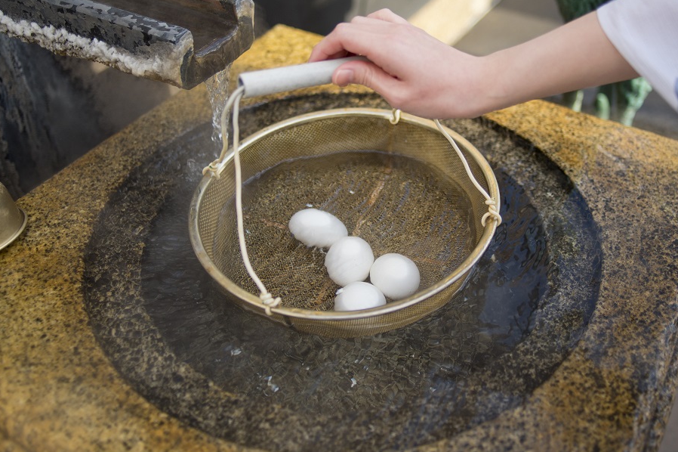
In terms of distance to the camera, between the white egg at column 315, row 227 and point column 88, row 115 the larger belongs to point column 88, row 115.
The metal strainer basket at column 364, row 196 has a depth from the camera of 718 mm.
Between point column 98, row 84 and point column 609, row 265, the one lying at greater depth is point column 98, row 84.
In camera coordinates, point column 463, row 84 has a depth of 553 mm.
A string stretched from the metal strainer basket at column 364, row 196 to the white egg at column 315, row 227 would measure 84 mm.
